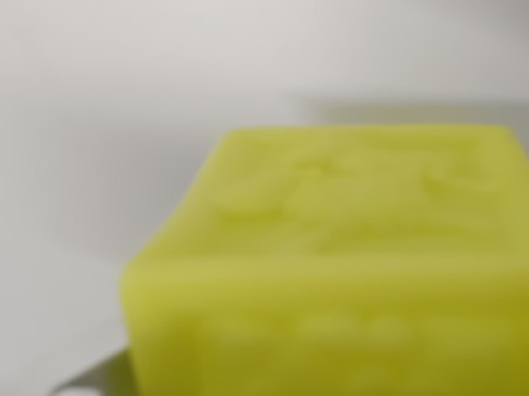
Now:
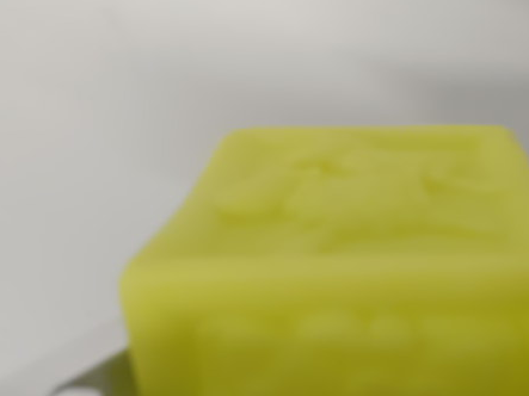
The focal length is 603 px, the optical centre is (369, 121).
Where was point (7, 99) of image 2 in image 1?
out of view
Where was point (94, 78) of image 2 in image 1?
[8, 120]
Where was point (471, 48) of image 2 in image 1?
[506, 80]
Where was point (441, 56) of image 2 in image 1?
[466, 91]
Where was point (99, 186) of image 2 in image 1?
[20, 258]
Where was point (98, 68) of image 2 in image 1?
[12, 107]
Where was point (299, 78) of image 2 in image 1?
[278, 119]
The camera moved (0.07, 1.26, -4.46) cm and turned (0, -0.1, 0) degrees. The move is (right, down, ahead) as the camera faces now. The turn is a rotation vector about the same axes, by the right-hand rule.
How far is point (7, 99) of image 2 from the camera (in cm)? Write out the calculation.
Match in image 1: out of view, so can't triangulate
Estimated depth ≈ 18.4 cm
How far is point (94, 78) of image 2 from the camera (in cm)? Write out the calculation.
Match in image 1: (8, 120)
Lens distortion: small
With the camera's turn undone = (8, 120) rotated by (0, 0.1, 0) degrees = (9, 120)
Parallax in x = 9 − 94 = -85 px
Pixels from centre = 9 − 369 = -360 px
Depth = (focal length × move right − pixels from centre × move ahead) / parallax = (603 × 0.07 − (-360) × (-4.46)) / (-85) = (42.21 − 1605.6) / (-85) = -1563.39 / (-85) = 18.4 cm
